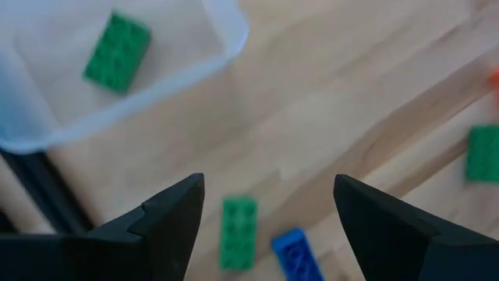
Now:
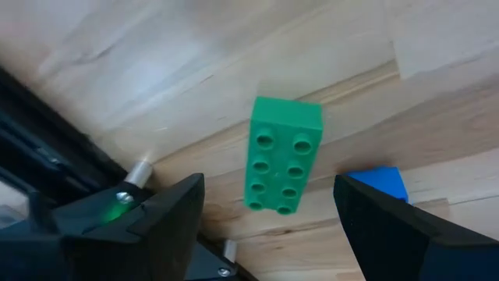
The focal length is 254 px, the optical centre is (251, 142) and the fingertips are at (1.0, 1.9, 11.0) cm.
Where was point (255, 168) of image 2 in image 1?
[228, 231]
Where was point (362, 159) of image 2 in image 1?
[282, 228]
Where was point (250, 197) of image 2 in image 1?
[224, 256]
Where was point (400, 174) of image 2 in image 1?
[304, 234]
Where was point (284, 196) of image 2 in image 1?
[244, 251]
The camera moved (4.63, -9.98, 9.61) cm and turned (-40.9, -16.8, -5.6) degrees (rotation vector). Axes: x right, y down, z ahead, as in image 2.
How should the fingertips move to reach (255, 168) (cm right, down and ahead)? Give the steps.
Same point in image 1: (228, 231)
Lens distortion: small
Corrected for the turn = (228, 231) rotated by (40.9, 16.8, 5.6) degrees = (307, 41)
Shift in y = 41 - 168 = -127 px
Pixels from centre = 41 - 142 = -101 px
Depth = (focal length * move down - pixels from centre * move ahead) / shift = (254 * (-9.98) - (-101) * 9.61) / (-127) = (-2534.92 - (-970.61)) / (-127) = -1564.31 / (-127) = 12.3 cm
Right of the camera = (x - centre x) * depth / focal length = (255 - 251) * 12.3 / 254 = 0.2 cm
Down from the camera = (y - centre y) * depth / focal length = (168 - 142) * 12.3 / 254 = 1.3 cm
Offset = (right, down, depth) - fingertips = (0.2, 1.3, 12.3) - (1.0, 1.9, 11.0) = (-0.8, -0.6, 1.3) cm
Would closing now pinch that exact spot? maybe
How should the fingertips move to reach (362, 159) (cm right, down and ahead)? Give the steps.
Same point in image 1: (282, 228)
Lens distortion: small
Corrected for the turn = (282, 228) rotated by (40.9, 16.8, 5.6) degrees = (368, 44)
Shift in y = 44 - 159 = -115 px
Pixels from centre = 44 - 142 = -98 px
Depth = (focal length * move down - pixels from centre * move ahead) / shift = (254 * (-9.98) - (-98) * 9.61) / (-115) = (-2534.92 - (-941.78)) / (-115) = -1593.14 / (-115) = 13.9 cm
Right of the camera = (x - centre x) * depth / focal length = (362 - 251) * 13.9 / 254 = 6.1 cm
Down from the camera = (y - centre y) * depth / focal length = (159 - 142) * 13.9 / 254 = 0.9 cm
Offset = (right, down, depth) - fingertips = (6.1, 0.9, 13.9) - (1.0, 1.9, 11.0) = (5.1, -1.0, 2.9) cm
Would closing now pinch that exact spot? no
